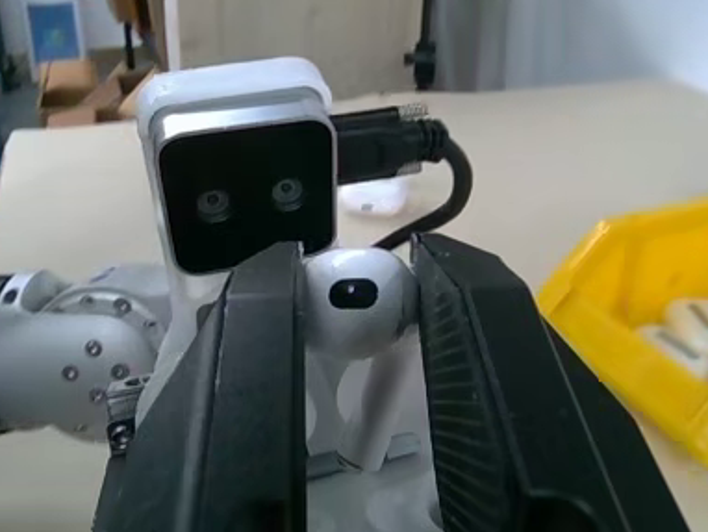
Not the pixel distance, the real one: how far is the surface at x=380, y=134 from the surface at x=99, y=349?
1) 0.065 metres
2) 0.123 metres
2) 0.123 metres

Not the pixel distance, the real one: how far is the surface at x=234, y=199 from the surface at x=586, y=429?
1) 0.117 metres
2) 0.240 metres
1) 0.117 metres

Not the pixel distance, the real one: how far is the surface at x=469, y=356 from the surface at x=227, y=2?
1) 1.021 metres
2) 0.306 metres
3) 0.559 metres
1) 1.021 metres

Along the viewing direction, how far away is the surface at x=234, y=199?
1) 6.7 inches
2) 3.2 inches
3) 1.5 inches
1) 6.7 inches

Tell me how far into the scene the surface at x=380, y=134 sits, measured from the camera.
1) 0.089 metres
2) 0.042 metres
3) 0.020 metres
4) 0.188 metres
4) 0.188 metres

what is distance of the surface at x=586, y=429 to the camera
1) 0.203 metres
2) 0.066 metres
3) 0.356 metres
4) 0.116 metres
2) 0.066 metres

